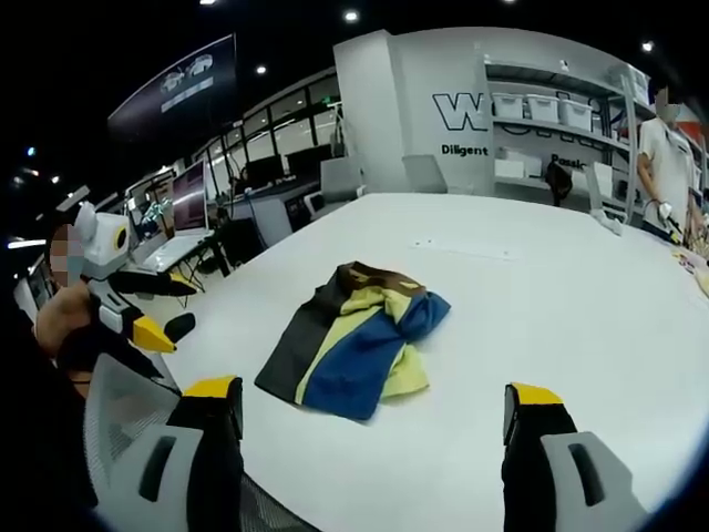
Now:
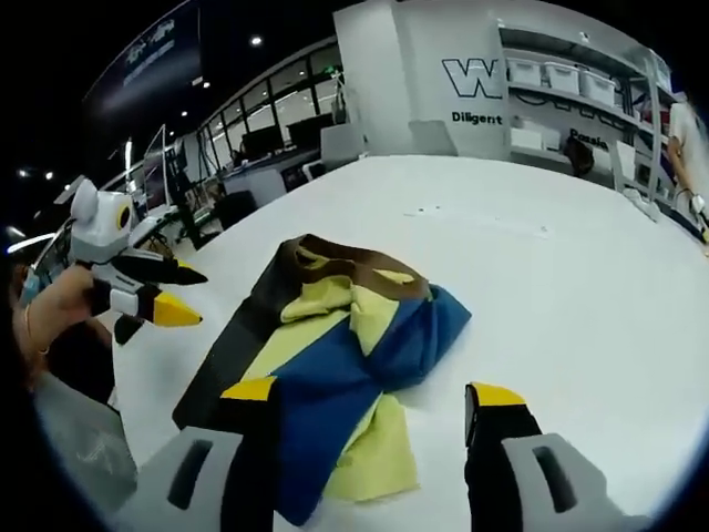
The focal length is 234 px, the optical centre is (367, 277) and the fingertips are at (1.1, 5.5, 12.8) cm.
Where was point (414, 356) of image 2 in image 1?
[420, 323]
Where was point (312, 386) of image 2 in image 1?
[369, 341]
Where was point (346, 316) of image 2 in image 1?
[381, 307]
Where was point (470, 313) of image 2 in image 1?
[450, 305]
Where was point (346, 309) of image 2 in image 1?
[380, 304]
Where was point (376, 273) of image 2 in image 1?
[398, 283]
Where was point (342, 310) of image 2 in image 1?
[377, 305]
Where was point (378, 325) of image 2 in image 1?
[401, 308]
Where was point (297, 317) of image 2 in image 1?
[350, 310]
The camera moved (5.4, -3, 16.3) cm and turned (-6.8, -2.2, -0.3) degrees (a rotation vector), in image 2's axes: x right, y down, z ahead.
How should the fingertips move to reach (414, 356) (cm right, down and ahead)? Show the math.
In image 1: (420, 323)
Lens distortion: small
Without the rotation = (420, 323) rotated by (6.8, 2.2, 0.3) degrees = (428, 295)
Parallax in y = 295 − 356 = -61 px
Pixels from centre = 295 − 277 = 18 px
Depth = (focal length × move down − pixels from centre × move ahead) ÷ parallax = (234 × (-3) − 18 × 16.3) ÷ (-61) = (-702 − 293.4) ÷ (-61) = -995.4 ÷ (-61) = 16.3 cm
Right of the camera ≈ 3.5 cm
Down from the camera ≈ 5.9 cm
Offset = (right, down, depth) − fingertips = (3.5, 5.9, 16.3) − (1.1, 5.5, 12.8) = (2.4, 0.4, 3.5) cm
Is that point where the fingertips would close? no
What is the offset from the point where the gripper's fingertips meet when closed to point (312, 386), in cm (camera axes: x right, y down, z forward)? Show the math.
In image 1: (369, 341)
Lens distortion: too large to triangulate
Estimated depth ≈ 15.1 cm
Right of the camera ≈ -3.9 cm
Down from the camera ≈ 7.8 cm
Offset = (right, down, depth) − fingertips = (-3.9, 7.8, 15.1) − (1.1, 5.5, 12.8) = (-5.0, 2.3, 2.3) cm
Is that point where the fingertips would close? no
